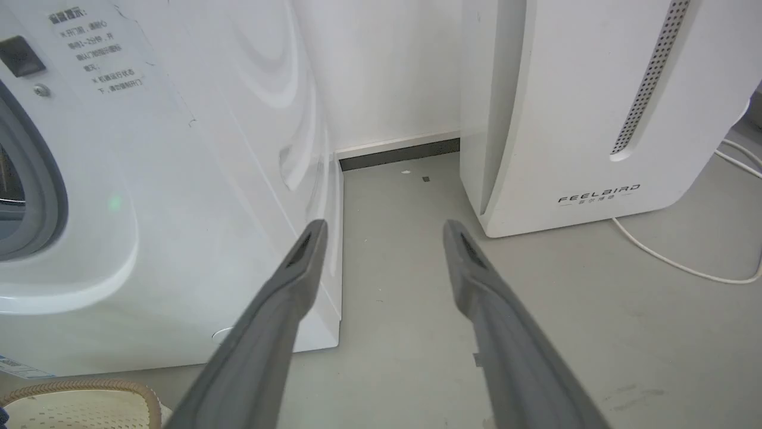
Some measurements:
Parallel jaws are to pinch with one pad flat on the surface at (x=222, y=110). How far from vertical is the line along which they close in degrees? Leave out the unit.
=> 90
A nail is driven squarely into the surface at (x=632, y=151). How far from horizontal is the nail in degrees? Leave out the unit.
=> 4
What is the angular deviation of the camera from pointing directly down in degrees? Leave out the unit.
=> 46
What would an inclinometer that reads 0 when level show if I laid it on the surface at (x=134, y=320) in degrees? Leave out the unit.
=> 88
